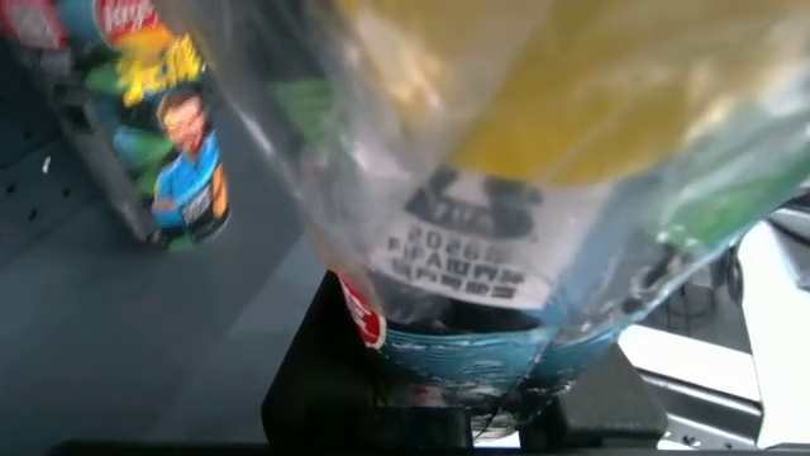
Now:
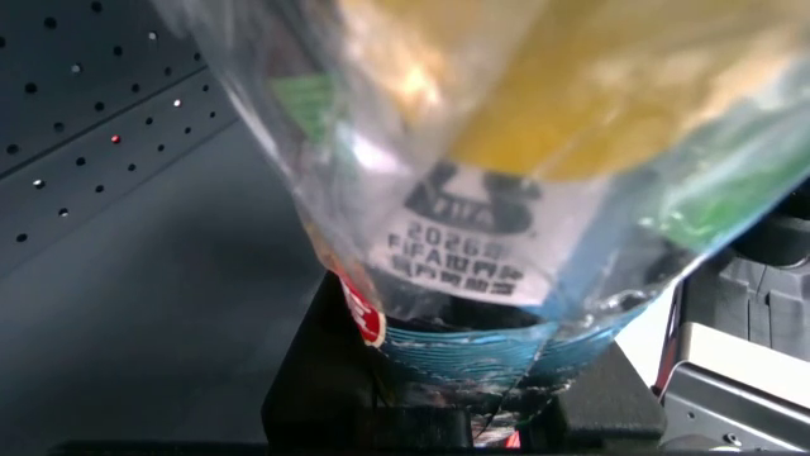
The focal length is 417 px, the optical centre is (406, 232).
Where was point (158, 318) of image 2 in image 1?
[31, 417]
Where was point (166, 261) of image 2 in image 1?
[42, 347]
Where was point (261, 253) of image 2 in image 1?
[156, 322]
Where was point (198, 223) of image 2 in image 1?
[82, 296]
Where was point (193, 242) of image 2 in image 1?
[76, 319]
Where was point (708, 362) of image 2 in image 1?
[633, 358]
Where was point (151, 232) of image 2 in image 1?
[24, 314]
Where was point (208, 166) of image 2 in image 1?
[94, 228]
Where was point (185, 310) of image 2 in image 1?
[65, 402]
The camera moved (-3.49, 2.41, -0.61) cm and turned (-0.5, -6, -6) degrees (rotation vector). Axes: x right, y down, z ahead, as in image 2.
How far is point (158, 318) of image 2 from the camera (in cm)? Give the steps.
In image 1: (31, 417)
Lens distortion: small
Without the rotation = (31, 417) rotated by (0.5, 6, 6) degrees = (89, 363)
Disparity in x = 89 - 158 = -69 px
Pixels from centre = 89 - 406 = -317 px
Depth = (focal length * move right - pixels from centre * move ahead) / disparity = (417 * (-3.49) - (-317) * (-0.61)) / (-69) = (-1455.33 - 193.37) / (-69) = -1648.7 / (-69) = 23.9 cm
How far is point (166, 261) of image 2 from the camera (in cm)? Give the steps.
In image 1: (42, 347)
Lens distortion: small
Without the rotation = (42, 347) rotated by (0.5, 6, 6) degrees = (105, 301)
Disparity in x = 105 - 166 = -61 px
Pixels from centre = 105 - 406 = -301 px
Depth = (focal length * move right - pixels from centre * move ahead) / disparity = (417 * (-3.49) - (-301) * (-0.61)) / (-61) = (-1455.33 - 183.61) / (-61) = -1638.94 / (-61) = 26.9 cm
